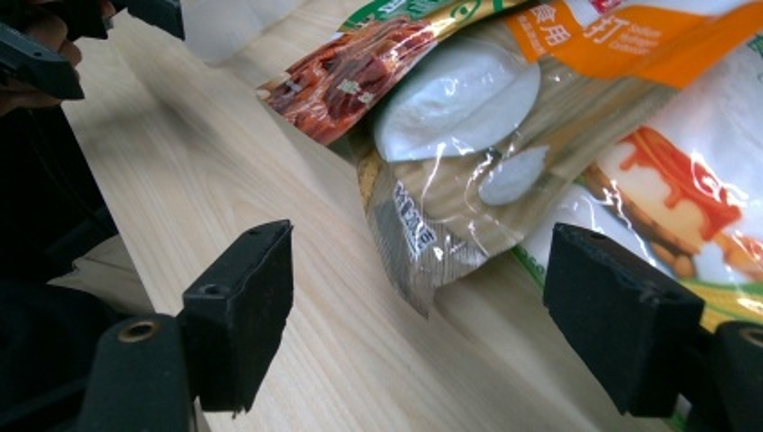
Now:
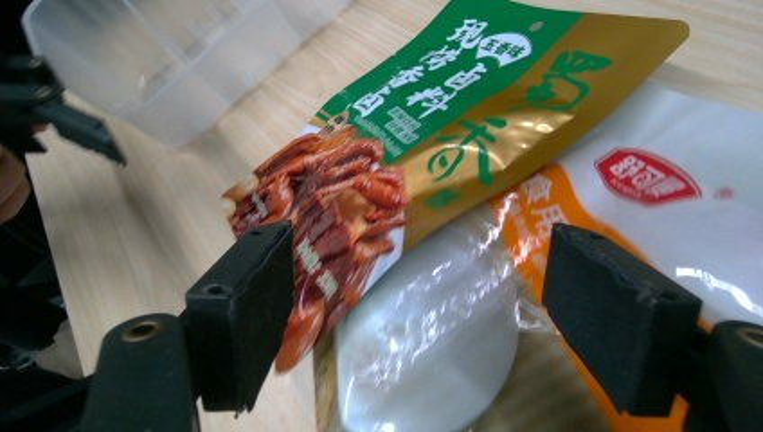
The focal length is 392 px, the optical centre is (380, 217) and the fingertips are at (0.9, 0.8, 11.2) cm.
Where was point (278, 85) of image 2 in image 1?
[305, 14]
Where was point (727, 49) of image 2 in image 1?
out of view
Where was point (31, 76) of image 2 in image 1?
out of view
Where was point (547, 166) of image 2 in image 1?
[551, 2]
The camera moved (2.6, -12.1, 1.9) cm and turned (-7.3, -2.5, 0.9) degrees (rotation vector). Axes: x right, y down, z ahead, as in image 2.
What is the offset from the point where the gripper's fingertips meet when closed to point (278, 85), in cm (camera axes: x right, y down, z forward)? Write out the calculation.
Same point in image 1: (305, 14)
Lens distortion: small
Without the rotation = (305, 14) rotated by (7.3, 2.5, -0.9) degrees = (314, -51)
Disparity in y = -51 - 85 = -136 px
Pixels from centre = -51 - 217 = -268 px
Depth = (focal length × move down - pixels from centre × move ahead) / disparity = (392 × (-12.1) - (-268) × 1.9) / (-136) = (-4743.2 - (-509.2)) / (-136) = -4234 / (-136) = 31.1 cm
Right of the camera = (x - centre x) × depth / focal length = (278 - 380) × 31.1 / 392 = -8.1 cm
Down from the camera = (y - centre y) × depth / focal length = (85 - 217) × 31.1 / 392 = -10.5 cm
Offset = (right, down, depth) - fingertips = (-8.1, -10.5, 31.1) - (0.9, 0.8, 11.2) = (-9.0, -11.3, 19.9) cm
Between the fingers? no
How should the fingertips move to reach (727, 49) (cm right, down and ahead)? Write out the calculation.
Same point in image 1: out of view, so can't triangulate
Estimated depth ≈ 19.5 cm
Right of the camera ≈ 17.5 cm
Down from the camera ≈ -8.4 cm
Offset = (right, down, depth) - fingertips = (17.5, -8.4, 19.5) - (0.9, 0.8, 11.2) = (16.6, -9.2, 8.3) cm
Between the fingers? no
